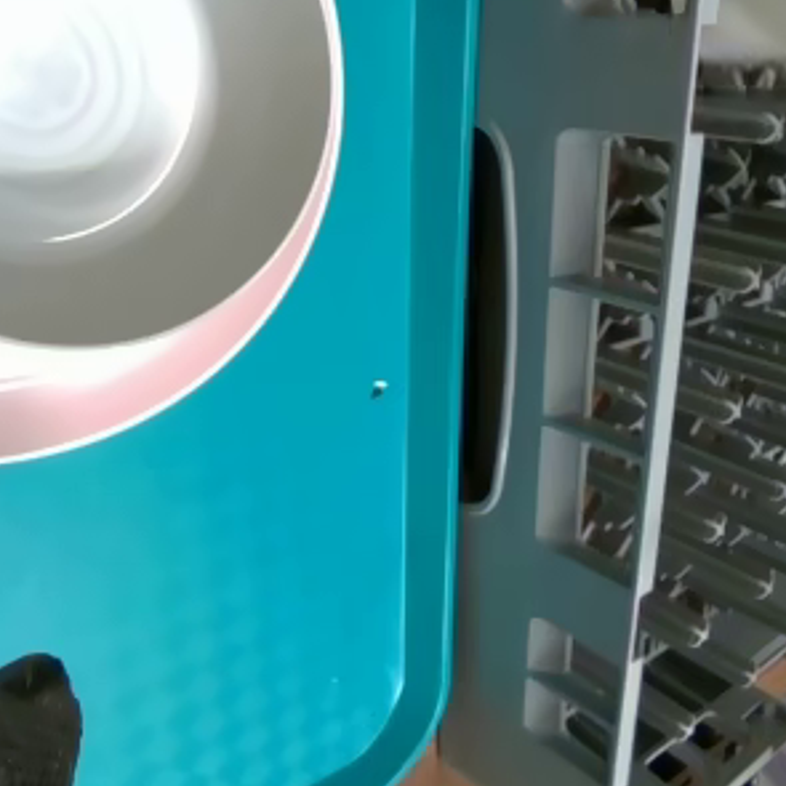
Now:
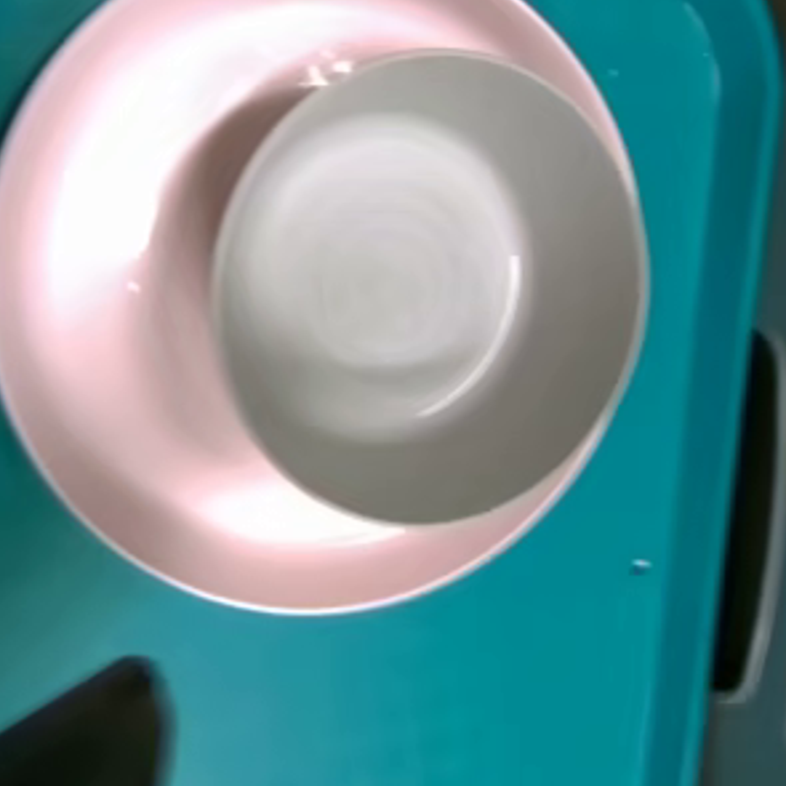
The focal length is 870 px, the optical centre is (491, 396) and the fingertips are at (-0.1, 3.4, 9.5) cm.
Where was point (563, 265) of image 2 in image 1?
[243, 37]
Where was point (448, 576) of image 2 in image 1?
[167, 401]
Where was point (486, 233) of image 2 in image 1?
[149, 4]
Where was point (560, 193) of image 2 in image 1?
out of view
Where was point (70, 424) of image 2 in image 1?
out of view
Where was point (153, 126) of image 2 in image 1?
out of view
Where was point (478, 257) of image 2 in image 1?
[142, 35]
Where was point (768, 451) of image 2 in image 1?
[498, 255]
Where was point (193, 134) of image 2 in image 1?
out of view
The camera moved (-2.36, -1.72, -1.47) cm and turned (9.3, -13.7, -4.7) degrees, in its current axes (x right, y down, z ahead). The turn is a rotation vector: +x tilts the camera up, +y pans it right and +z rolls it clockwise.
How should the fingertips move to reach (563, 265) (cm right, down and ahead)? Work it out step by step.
In image 1: (243, 37)
Lens distortion: small
Without the rotation = (243, 37) rotated by (-9.3, 13.7, 4.7) degrees = (486, 193)
Disparity in x = 486 - 563 = -77 px
Pixels from centre = 486 - 491 = -5 px
Depth = (focal length * move right - pixels from centre * move ahead) / disparity = (870 * (-2.36) - (-5) * (-1.47)) / (-77) = (-2053.2 - 7.35) / (-77) = -2060.55 / (-77) = 26.8 cm
Right of the camera = (x - centre x) * depth / focal length = (563 - 491) * 26.8 / 870 = 2.2 cm
Down from the camera = (y - centre y) * depth / focal length = (265 - 396) * 26.8 / 870 = -4.0 cm
From the fingertips = (right, down, depth) - fingertips = (2.2, -4.0, 26.8) - (-0.1, 3.4, 9.5) = (2.3, -7.4, 17.3) cm
Would closing now pinch that exact spot? no
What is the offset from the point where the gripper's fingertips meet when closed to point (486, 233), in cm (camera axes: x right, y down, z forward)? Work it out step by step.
In image 1: (149, 4)
Lens distortion: small
Without the rotation = (149, 4) rotated by (-9.3, 13.7, 4.7) degrees = (408, 165)
Disparity in x = 408 - 486 = -78 px
Pixels from centre = 408 - 491 = -83 px
Depth = (focal length * move right - pixels from centre * move ahead) / disparity = (870 * (-2.36) - (-83) * (-1.47)) / (-78) = (-2053.2 - 122.01) / (-78) = -2175.21 / (-78) = 27.9 cm
Right of the camera = (x - centre x) * depth / focal length = (486 - 491) * 27.9 / 870 = -0.2 cm
Down from the camera = (y - centre y) * depth / focal length = (233 - 396) * 27.9 / 870 = -5.2 cm
From the fingertips = (right, down, depth) - fingertips = (-0.2, -5.2, 27.9) - (-0.1, 3.4, 9.5) = (-0.1, -8.6, 18.4) cm
Would closing now pinch that exact spot? no
